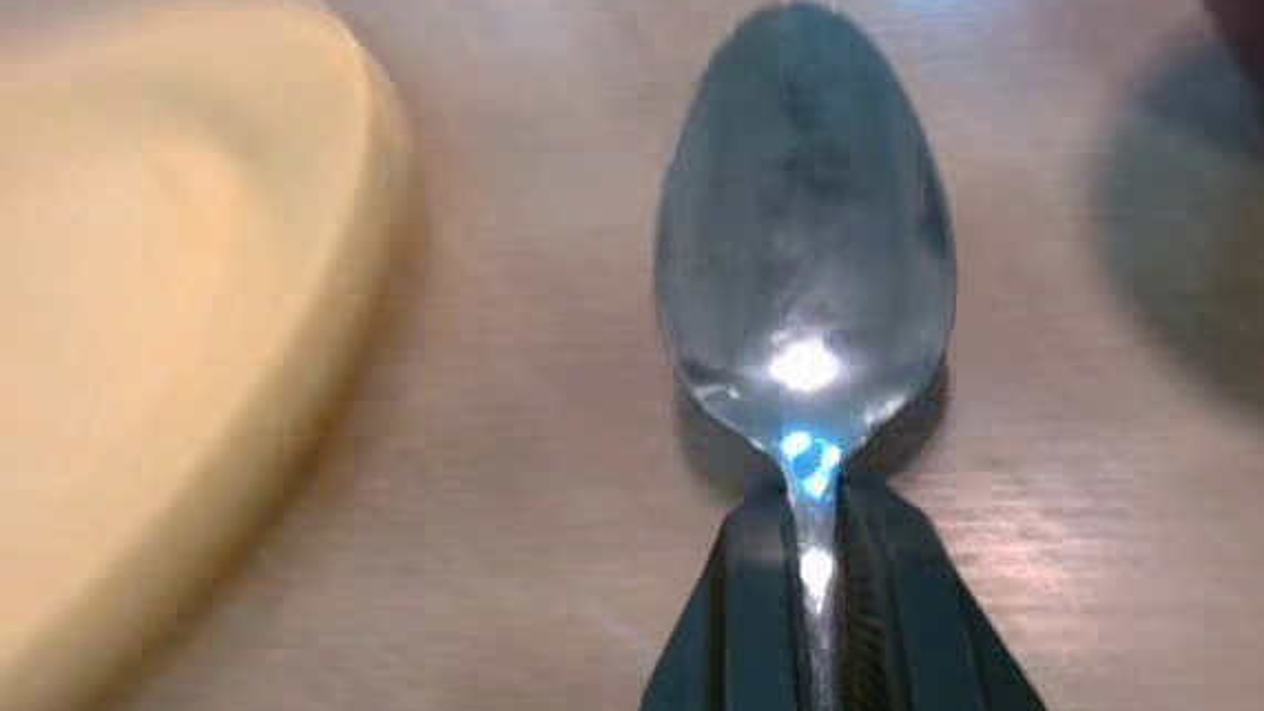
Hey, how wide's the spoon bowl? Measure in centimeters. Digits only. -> 3.8
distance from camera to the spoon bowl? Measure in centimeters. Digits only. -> 11.4
